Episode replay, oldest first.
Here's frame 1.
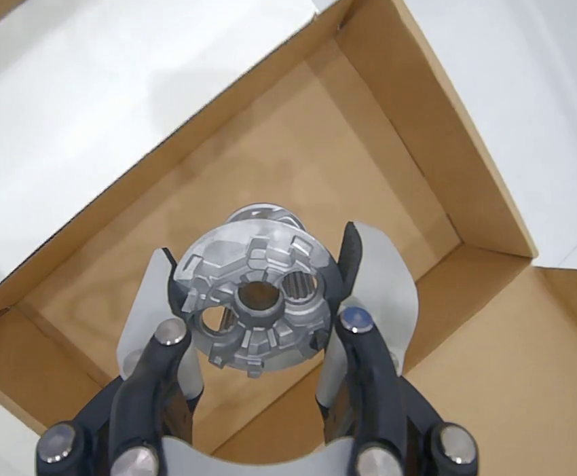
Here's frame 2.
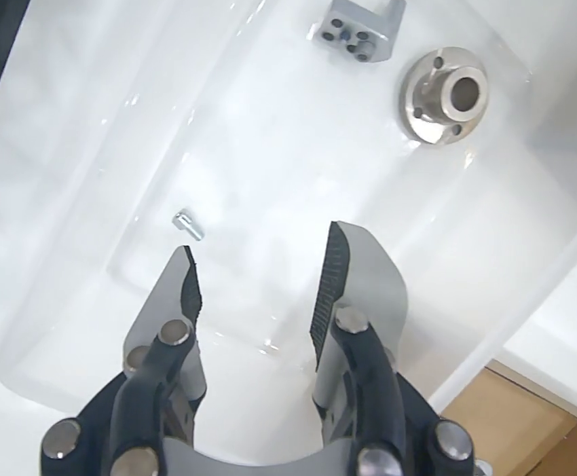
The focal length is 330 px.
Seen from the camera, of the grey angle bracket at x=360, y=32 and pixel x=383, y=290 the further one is the grey angle bracket at x=360, y=32.
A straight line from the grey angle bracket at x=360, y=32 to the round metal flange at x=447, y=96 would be 6.4 centimeters long.
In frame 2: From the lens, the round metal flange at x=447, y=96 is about 19.1 centimeters away.
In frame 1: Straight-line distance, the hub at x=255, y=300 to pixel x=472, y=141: 17.4 centimeters.
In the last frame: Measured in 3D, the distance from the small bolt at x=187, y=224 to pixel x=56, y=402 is 18.2 centimeters.
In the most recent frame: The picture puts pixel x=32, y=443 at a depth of 25.4 centimeters.
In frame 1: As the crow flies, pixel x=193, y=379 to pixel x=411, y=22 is 20.9 centimeters.
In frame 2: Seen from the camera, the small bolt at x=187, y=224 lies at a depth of 21.2 centimeters.
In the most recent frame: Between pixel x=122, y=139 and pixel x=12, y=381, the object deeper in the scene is pixel x=12, y=381.
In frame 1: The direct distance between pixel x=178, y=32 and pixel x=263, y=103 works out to 7.6 centimeters.
